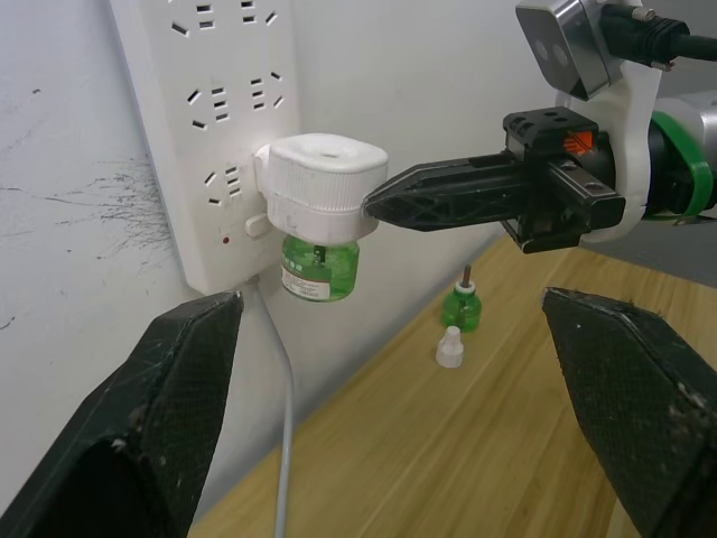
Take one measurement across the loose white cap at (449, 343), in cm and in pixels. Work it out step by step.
Real size ≈ 3.6 cm
Opposite edges: (449, 326), (449, 368)
Size in the image = 368 − 326 = 42 px
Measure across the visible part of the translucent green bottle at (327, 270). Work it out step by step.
Real size ≈ 3.7 cm
Opposite edges: (282, 266), (356, 274)
Size in the image = √((356 − 282)² + (274 − 266)²) = 74 px
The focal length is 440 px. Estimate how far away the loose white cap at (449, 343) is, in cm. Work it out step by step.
Depth = focal length × real size ÷ size in the image = 440 × 3.6 ÷ 42 = 37.7 cm
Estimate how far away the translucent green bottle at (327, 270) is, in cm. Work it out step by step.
Depth = focal length × real size ÷ size in the image = 440 × 3.7 ÷ 74 = 22.0 cm
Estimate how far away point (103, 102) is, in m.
0.181
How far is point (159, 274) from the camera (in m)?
0.230
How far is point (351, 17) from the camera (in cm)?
27.4
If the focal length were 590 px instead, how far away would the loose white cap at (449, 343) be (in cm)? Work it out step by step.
Depth = focal length × real size ÷ size in the image = 590 × 3.6 ÷ 42 = 50.6 cm
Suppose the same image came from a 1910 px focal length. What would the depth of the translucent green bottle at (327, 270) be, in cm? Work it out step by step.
Depth = focal length × real size ÷ size in the image = 1910 × 3.7 ÷ 74 = 95.5 cm
